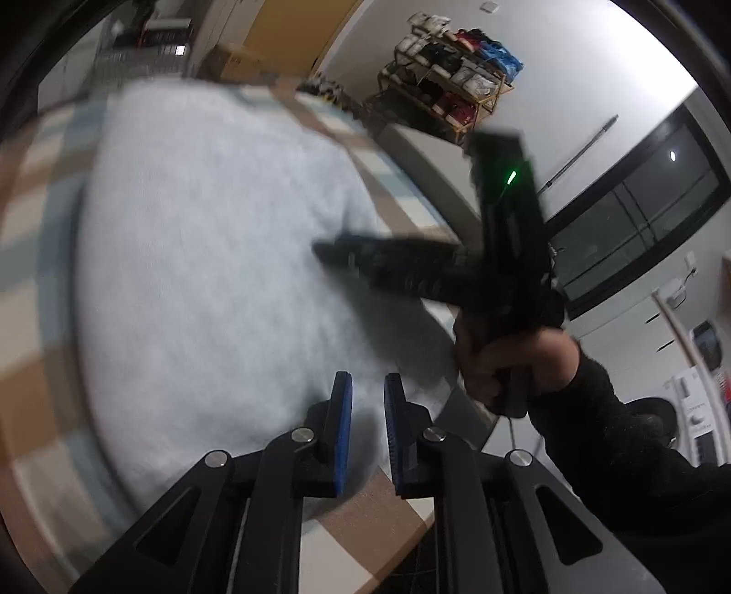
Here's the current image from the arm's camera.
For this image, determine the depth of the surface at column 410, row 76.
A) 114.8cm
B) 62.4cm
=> A
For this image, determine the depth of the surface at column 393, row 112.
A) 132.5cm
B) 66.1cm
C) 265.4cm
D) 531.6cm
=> A
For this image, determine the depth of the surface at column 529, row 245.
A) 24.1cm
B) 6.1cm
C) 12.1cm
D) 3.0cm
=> C
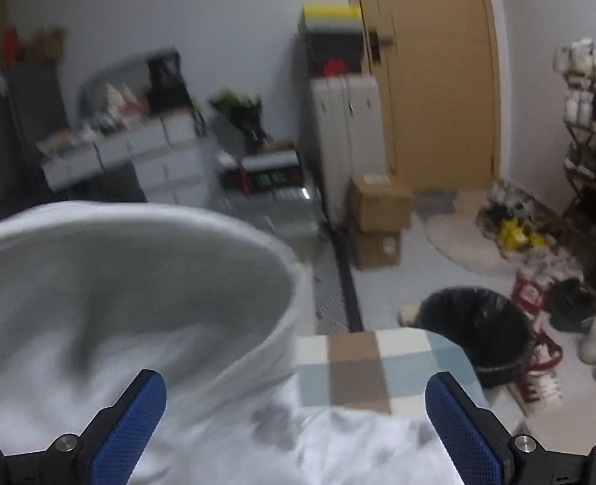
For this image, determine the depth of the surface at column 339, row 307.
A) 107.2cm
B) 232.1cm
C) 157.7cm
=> A
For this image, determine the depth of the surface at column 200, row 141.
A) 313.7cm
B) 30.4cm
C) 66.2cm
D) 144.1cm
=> D
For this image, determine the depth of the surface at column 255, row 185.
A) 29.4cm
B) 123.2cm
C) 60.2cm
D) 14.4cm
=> B
